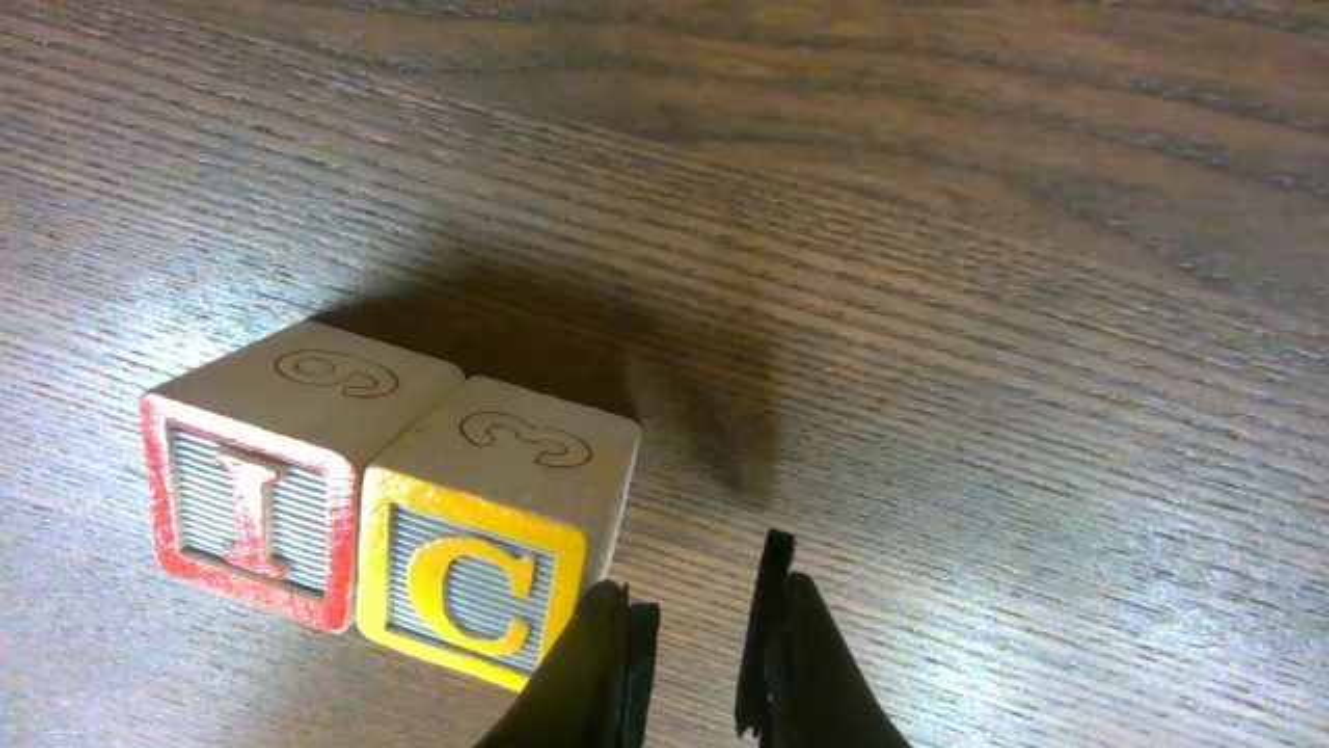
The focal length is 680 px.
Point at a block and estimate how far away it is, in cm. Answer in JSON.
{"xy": [270, 426], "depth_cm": 8.4}
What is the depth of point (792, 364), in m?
0.098
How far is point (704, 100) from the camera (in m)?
0.087
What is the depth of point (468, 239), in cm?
10.0
